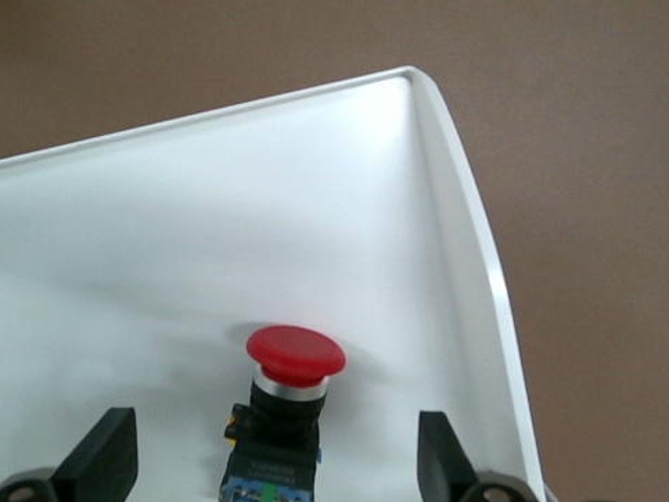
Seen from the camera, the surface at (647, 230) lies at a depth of 0.372 m.
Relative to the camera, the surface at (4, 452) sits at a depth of 0.242 m.
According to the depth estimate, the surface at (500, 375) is 0.191 m from the camera.
